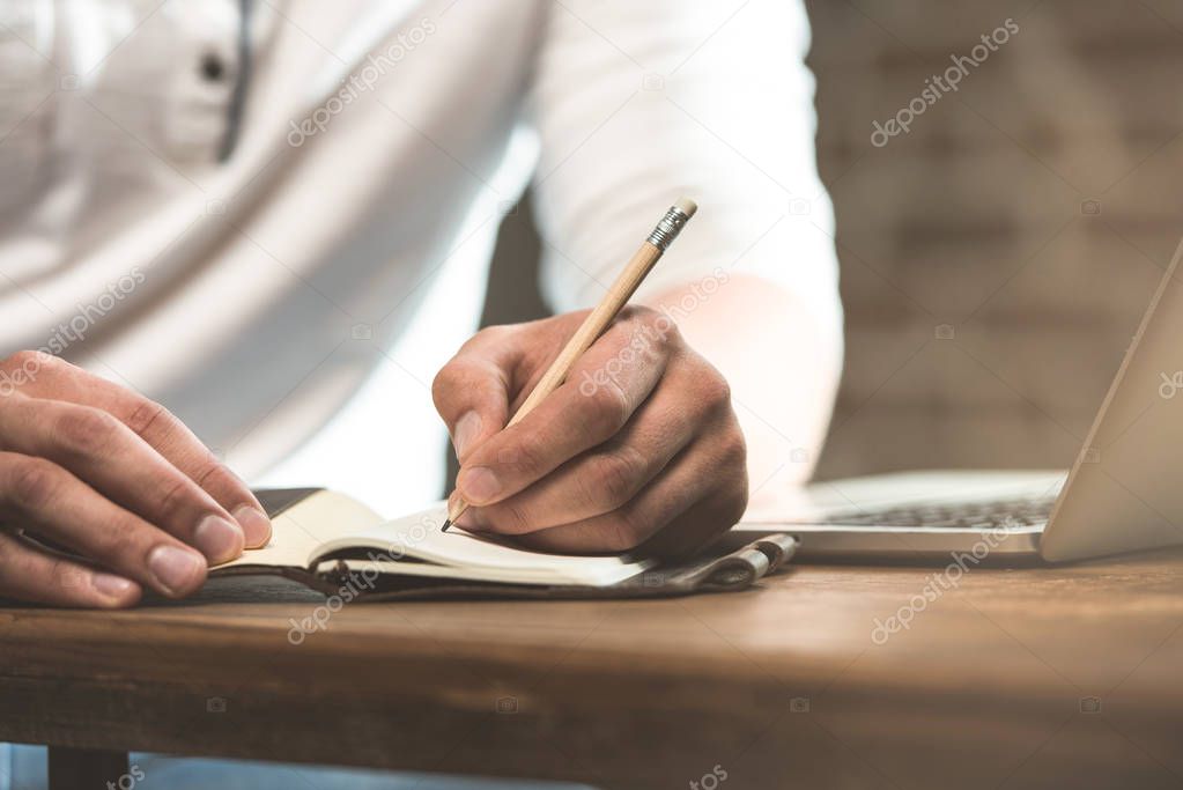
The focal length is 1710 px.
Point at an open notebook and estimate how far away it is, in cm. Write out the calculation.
Position in the image: (466, 560)
Edges: (215, 569), (778, 565)
Apparent size = √((778 − 215)² + (569 − 565)²) = 563 px
Actual size ≈ 22.8 cm
Distance = focal length × actual size ÷ apparent size = 1710 × 22.8 ÷ 563 = 69.3 cm
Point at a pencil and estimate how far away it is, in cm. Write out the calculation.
Position in the image: (601, 316)
Edges: (443, 529), (690, 200)
Apparent size = √((690 − 443)² + (529 − 200)²) = 411 px
Actual size ≈ 19.0 cm
Distance = focal length × actual size ÷ apparent size = 1710 × 19.0 ÷ 411 = 79.1 cm
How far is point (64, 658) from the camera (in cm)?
62.9
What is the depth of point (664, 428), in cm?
77.1
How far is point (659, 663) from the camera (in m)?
0.584
